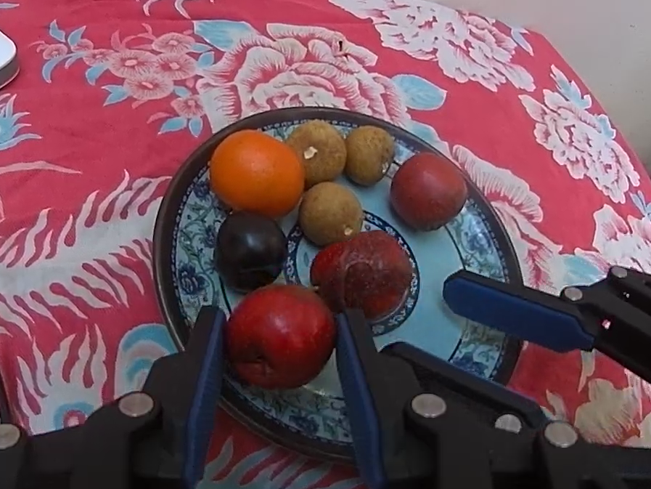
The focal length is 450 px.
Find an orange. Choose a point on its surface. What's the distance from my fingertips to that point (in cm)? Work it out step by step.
Where the fingertips would meet: pixel (277, 324), depth ≈ 13.1 cm
Orange: pixel (258, 173), depth ≈ 14.8 cm
Ahead = object depth - fingertip depth = 14.8 - 13.1 = 1.7 cm
Right of the fingertips ≈ -0.6 cm
Down from the fingertips ≈ -4.6 cm
Distance = √(ahead² + right² + down²) = √(1.7² + (-0.6)² + (-4.6)²) = 4.9 cm
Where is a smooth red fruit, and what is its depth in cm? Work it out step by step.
Pixel: (366, 272)
Opposite edges: (343, 241), (387, 315)
Size in pixels = √((387 - 343)² + (315 - 241)²) = 86 px
Physical size ≈ 2.8 cm
Distance = focal length × physical size / size in pixels = 450 × 2.8 / 86 = 14.7 cm
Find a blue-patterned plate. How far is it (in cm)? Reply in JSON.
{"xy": [305, 419], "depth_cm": 12.7}
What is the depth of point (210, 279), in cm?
15.1
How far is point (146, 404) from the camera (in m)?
0.077
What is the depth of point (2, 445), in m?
0.061
